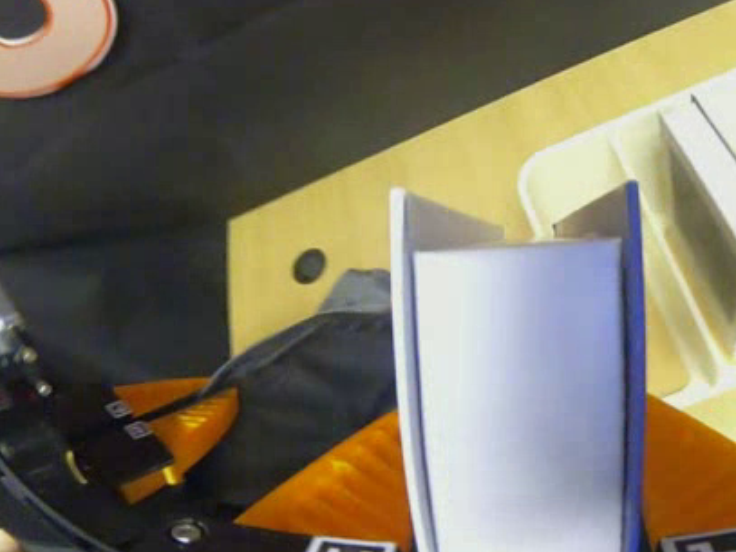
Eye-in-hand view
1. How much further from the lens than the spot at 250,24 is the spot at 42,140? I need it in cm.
11 cm
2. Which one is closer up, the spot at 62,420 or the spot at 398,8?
The spot at 62,420
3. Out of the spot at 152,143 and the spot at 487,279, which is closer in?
The spot at 487,279
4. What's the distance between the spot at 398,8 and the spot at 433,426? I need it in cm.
60 cm
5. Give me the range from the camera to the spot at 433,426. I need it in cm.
9 cm
